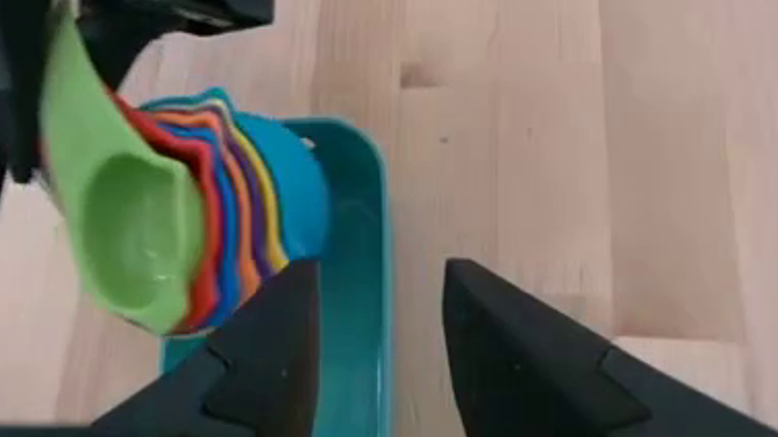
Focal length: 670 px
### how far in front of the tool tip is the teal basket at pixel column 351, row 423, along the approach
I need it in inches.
5.5 inches.

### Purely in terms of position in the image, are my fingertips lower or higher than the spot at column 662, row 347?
Higher.

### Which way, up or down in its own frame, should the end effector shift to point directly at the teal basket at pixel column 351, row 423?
Down.

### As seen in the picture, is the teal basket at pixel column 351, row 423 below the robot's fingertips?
Yes.

